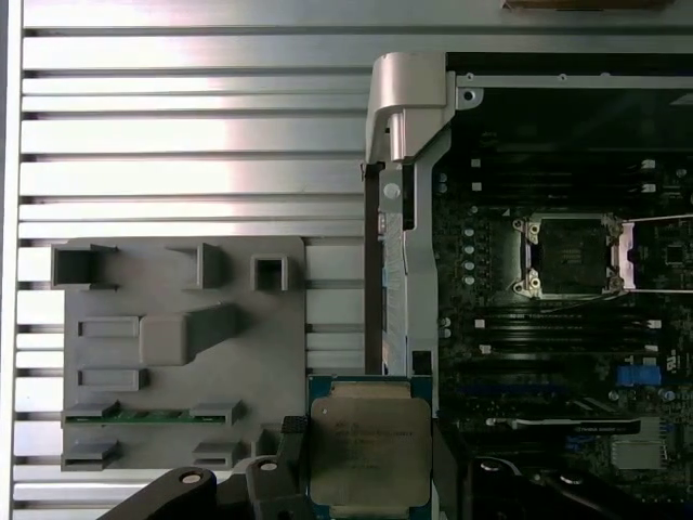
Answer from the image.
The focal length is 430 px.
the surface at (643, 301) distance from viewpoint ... 371 mm
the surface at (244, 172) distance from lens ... 399 mm
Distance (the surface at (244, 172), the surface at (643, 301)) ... 374 mm
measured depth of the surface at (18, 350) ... 394 mm
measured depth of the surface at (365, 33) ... 404 mm
